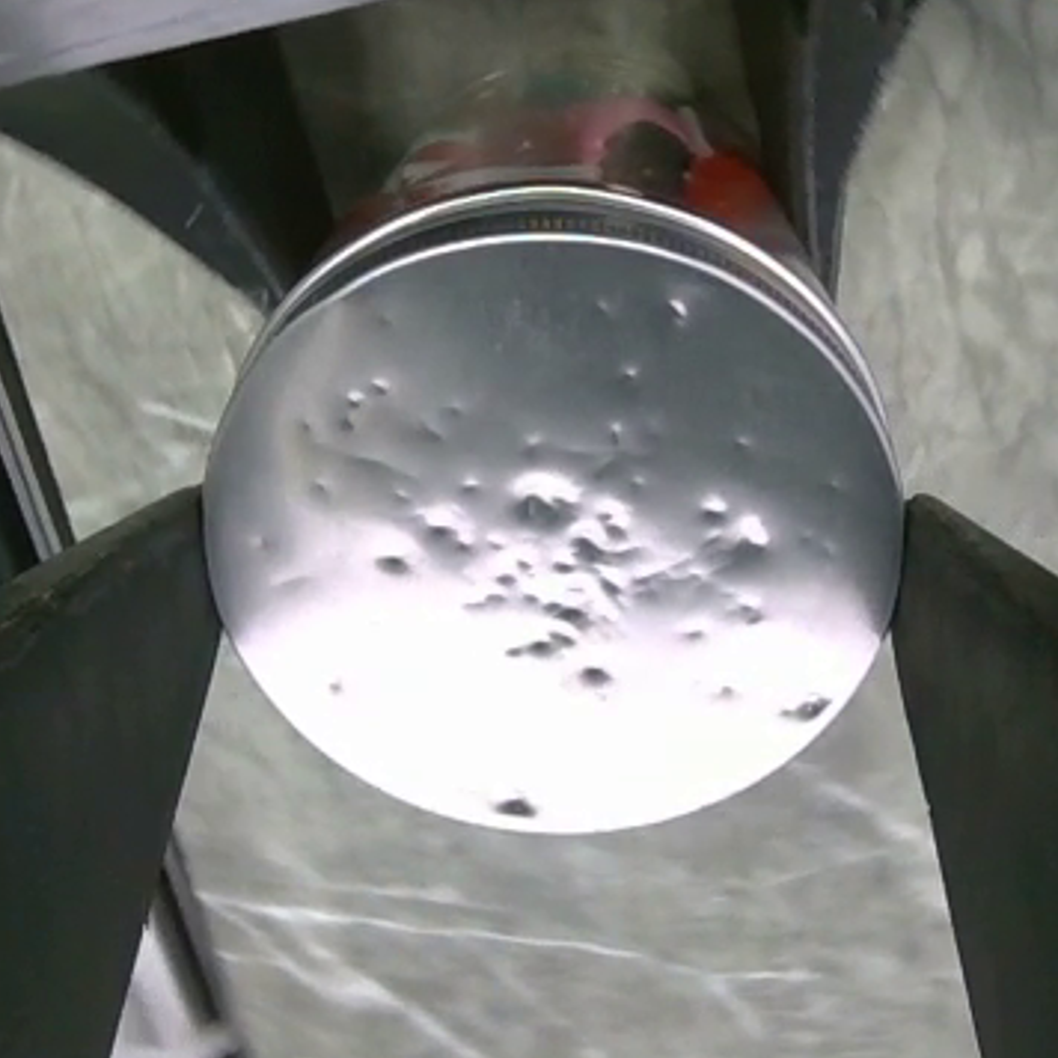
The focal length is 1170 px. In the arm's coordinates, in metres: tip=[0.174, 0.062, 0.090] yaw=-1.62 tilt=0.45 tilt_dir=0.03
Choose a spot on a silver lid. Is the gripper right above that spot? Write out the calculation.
Silver lid: at (554, 488)
Spot straight below the gripper: (552, 521)
Error right in the image ~ 0.001 m
Error up in the image ~ 0.012 m
Image right, in the arm's axes = (cos(yaw), sin(yaw)) = (cos(-1.62), sin(-1.62)) = (-0.049, -0.999)
Image up, in the arm's axes = (-sin(yaw), cos(yaw)) = (0.999, -0.049)
Move = error right * image right + error up * image up = 0.001 * (-0.049, -0.999) + 0.012 * (0.999, -0.049) = (0.012, -0.002) m
Target = tip + move = (0.174, 0.062) + (0.012, -0.002) = (0.186, 0.060) m
Distance to move = sqrt(0.012**2 + (-0.002)**2) = 0.012 m
Lined up (within 0.02 m)? 0.012 < 0.02, so yes
